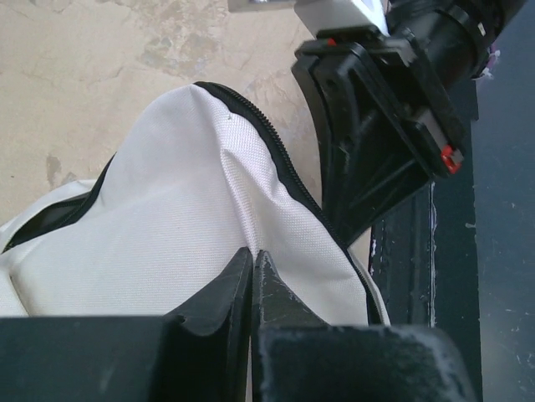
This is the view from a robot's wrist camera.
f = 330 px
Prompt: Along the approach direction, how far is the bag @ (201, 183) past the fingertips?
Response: 45 millimetres

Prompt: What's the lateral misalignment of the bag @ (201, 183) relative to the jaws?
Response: left 30 millimetres

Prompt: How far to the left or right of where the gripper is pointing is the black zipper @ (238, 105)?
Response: left 8 millimetres

